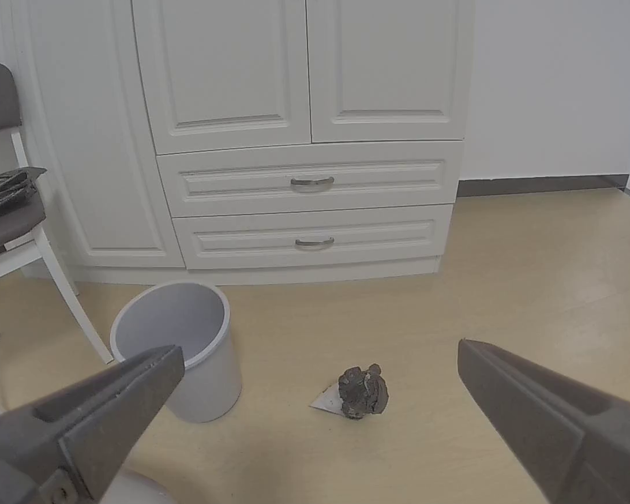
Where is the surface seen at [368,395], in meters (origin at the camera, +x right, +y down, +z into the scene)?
(0.092, 0.251, 0.501)

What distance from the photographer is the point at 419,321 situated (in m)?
0.81

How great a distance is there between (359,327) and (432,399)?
0.869 ft

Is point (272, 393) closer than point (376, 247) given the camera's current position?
Yes

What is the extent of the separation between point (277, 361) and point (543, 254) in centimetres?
102.9

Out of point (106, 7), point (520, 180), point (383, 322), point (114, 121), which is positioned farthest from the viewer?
point (520, 180)

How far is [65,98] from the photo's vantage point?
22.28 inches

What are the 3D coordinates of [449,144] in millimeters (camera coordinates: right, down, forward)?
(349, -267, 694)

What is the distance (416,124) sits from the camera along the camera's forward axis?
26.04 inches

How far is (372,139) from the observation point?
68.0 centimetres

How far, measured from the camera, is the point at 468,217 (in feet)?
4.07

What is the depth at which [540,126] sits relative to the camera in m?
1.19

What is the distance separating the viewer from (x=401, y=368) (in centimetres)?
69.5

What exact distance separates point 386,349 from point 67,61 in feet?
3.57

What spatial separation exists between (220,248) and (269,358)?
1.111 ft

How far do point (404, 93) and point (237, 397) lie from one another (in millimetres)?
785

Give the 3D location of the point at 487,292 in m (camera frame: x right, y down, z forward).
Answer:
(0.536, 0.141, 0.869)

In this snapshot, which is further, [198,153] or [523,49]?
[523,49]

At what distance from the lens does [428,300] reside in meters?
0.87

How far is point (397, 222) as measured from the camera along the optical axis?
32.45 inches

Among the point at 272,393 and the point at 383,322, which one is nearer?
the point at 272,393

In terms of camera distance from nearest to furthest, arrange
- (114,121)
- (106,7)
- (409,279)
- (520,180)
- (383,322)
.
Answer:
(106,7)
(114,121)
(383,322)
(409,279)
(520,180)

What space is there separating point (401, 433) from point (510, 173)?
136.3 centimetres
